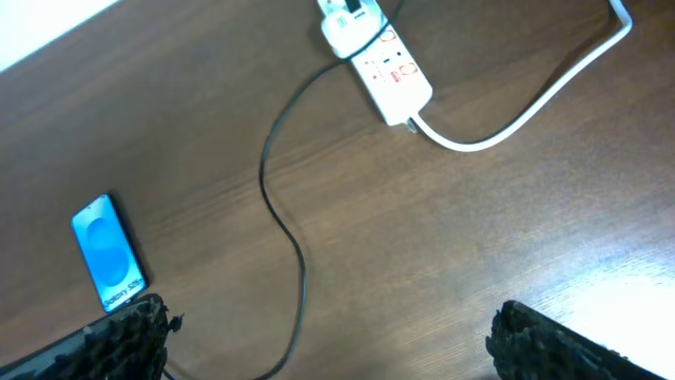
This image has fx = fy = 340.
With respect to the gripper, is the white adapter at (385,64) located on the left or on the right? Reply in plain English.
Right, judging by the image.
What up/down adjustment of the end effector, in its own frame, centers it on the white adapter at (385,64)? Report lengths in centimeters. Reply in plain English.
You'd move 3.5 centimeters up.
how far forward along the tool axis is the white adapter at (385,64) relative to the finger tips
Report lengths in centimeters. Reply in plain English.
37.5 centimeters.
